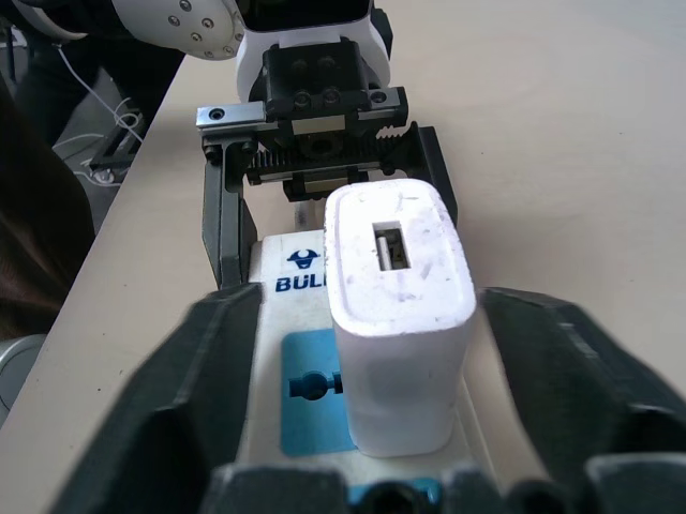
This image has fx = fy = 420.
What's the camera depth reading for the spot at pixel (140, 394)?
Approximately 6.1 cm
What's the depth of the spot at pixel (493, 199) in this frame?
Approximately 20.1 cm
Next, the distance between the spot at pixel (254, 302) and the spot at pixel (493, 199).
Approximately 14.4 cm
